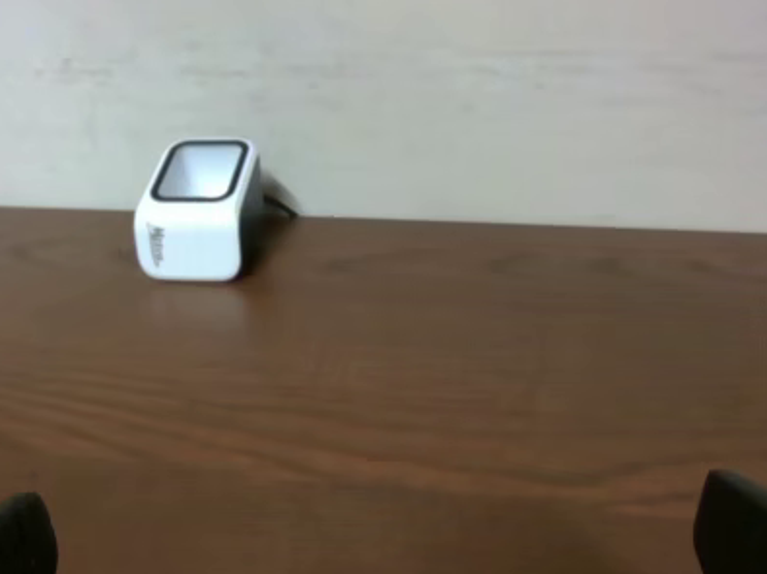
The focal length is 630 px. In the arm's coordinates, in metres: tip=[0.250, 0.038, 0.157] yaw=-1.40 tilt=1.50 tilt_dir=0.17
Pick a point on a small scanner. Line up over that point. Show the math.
Small scanner: at (200, 206)
Where the gripper would land: below the picture
Error right in the picture ≈ -0.130 m
Error up in the picture ≈ 0.399 m
Picture right, in the arm's axes = (cos(yaw), sin(yaw)) = (cos(-1.40), sin(-1.40)) = (0.170, -0.985)
Picture up, in the arm's axes = (-sin(yaw), cos(yaw)) = (0.985, 0.170)
Move = error right × picture right + error up × picture up = -0.130 × (0.170, -0.985) + 0.399 × (0.985, 0.170) = (0.371, 0.196) m
Target = tip + move = (0.250, 0.038) + (0.371, 0.196) = (0.621, 0.234) m
Length of the move = √(0.371² + 0.196²) = 0.420 m
Lined up before the move (within 0.02 m)? 0.420 ≥ 0.02, so no
